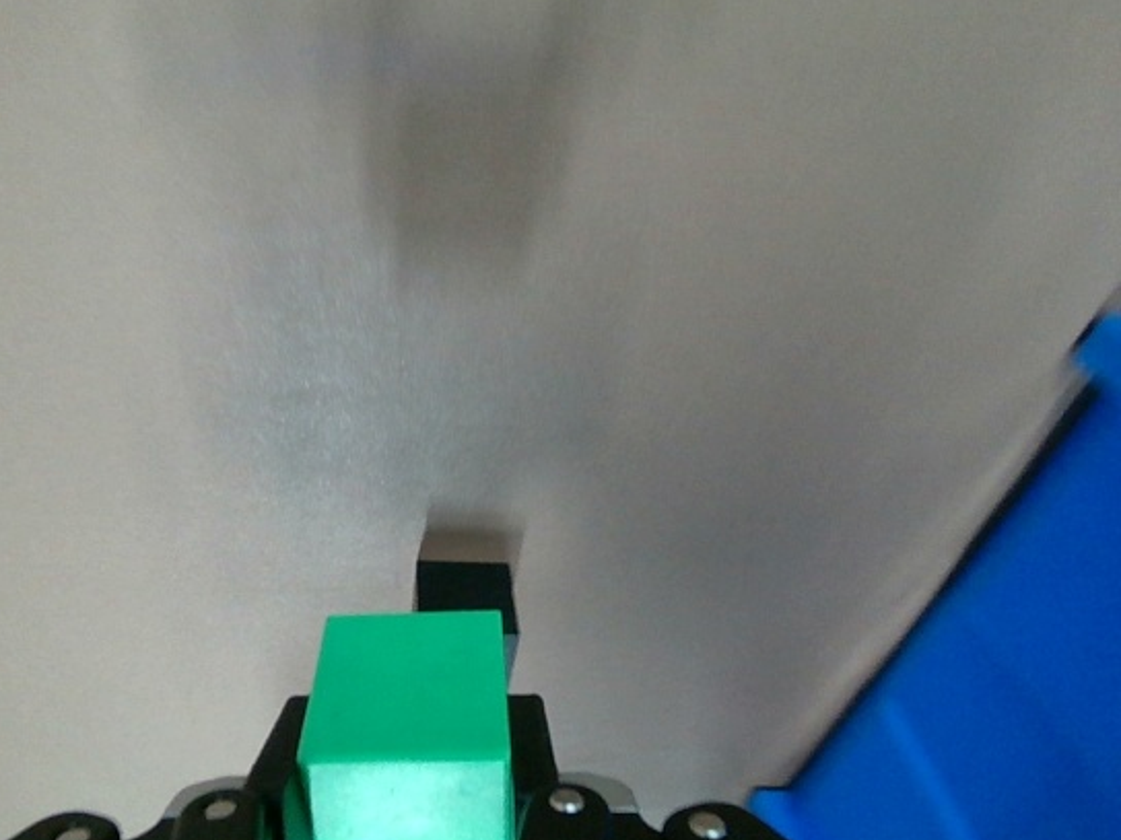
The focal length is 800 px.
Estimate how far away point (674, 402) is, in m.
0.262
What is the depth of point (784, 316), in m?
0.245
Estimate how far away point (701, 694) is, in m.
0.358
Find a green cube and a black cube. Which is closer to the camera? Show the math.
Green cube: at (409, 742), depth ≈ 13.0 cm
Black cube: at (470, 585), depth ≈ 28.5 cm
Compare the depths: 13.0 < 28.5
Closer to the camera: green cube
